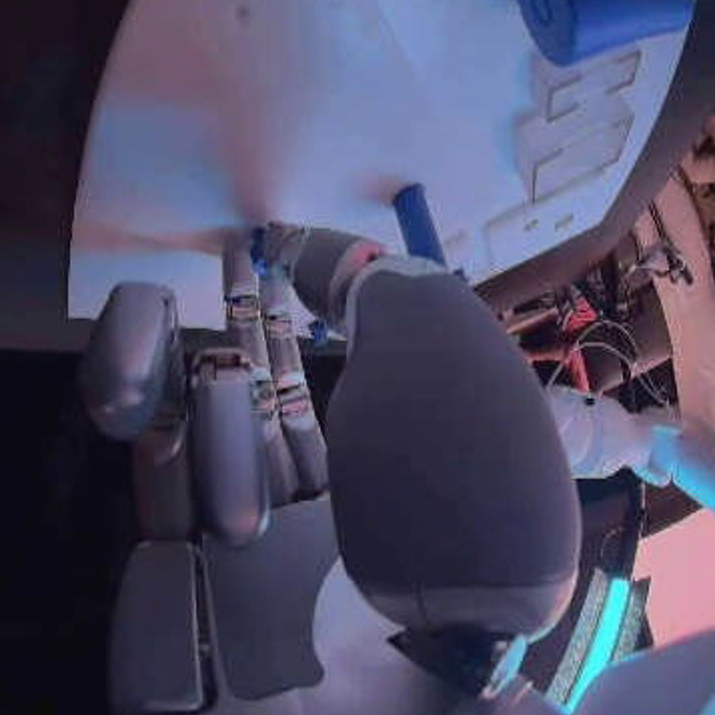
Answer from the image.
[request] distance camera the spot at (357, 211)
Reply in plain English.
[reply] I'd estimate 132 mm.
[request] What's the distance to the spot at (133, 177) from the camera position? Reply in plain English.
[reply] The spot at (133, 177) sits about 65 mm away.
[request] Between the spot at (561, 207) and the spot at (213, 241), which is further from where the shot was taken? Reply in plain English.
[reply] The spot at (561, 207) sits farther back.
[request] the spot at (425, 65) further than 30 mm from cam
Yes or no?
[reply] Yes
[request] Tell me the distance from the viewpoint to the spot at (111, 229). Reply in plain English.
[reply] Approximately 75 mm.
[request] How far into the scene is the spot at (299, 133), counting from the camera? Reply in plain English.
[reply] 83 mm, roughly.
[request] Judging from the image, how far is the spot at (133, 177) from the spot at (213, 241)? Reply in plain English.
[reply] 48 mm or so.
